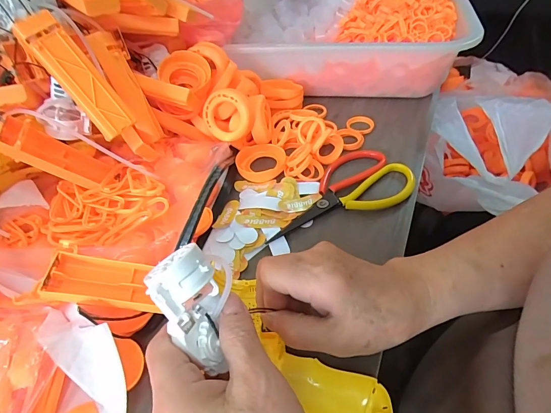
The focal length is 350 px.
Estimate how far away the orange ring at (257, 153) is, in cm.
41.8
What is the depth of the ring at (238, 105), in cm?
40.1
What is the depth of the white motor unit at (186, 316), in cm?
20.7
